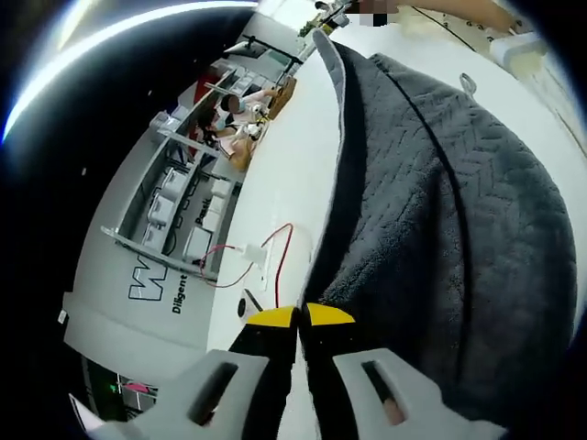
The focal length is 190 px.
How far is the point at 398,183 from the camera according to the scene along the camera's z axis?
151 millimetres

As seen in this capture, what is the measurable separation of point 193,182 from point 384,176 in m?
3.04

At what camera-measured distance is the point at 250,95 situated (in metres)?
1.89

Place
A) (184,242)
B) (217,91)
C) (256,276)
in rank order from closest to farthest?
(256,276)
(184,242)
(217,91)

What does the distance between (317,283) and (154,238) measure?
2230 mm

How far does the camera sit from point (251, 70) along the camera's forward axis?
375.4 centimetres

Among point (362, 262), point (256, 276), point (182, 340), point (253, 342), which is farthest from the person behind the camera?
point (182, 340)

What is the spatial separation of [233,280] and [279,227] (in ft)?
1.07

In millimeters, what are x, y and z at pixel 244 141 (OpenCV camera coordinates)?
(-404, -596, 1374)

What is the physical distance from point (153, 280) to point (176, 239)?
2.161 feet

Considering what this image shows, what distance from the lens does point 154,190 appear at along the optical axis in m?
2.21

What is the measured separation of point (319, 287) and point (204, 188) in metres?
3.02

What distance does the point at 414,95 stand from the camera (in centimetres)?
19.3

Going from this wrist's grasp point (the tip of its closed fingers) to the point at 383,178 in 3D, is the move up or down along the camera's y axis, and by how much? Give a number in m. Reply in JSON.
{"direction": "up", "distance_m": 0.087}

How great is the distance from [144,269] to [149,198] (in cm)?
97.8

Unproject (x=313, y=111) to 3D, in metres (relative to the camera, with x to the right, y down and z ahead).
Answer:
(0.054, -0.353, 0.565)

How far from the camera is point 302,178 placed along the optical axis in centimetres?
44.7

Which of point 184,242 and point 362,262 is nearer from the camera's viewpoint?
point 362,262

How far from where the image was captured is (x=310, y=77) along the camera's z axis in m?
0.85

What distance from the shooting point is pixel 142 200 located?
1.93 metres

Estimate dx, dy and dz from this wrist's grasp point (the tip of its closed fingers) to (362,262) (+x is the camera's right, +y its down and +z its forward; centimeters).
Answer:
(5.2, -1.7, 1.4)

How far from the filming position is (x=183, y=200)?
8.125ft

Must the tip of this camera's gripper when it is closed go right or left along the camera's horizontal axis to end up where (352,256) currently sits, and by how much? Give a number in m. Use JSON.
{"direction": "right", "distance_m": 0.046}

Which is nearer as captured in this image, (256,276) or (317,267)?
(317,267)

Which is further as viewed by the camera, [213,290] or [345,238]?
[213,290]

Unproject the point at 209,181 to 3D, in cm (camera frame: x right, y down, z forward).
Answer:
(-137.8, -58.5, 280.7)

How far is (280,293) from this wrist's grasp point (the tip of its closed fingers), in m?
0.24
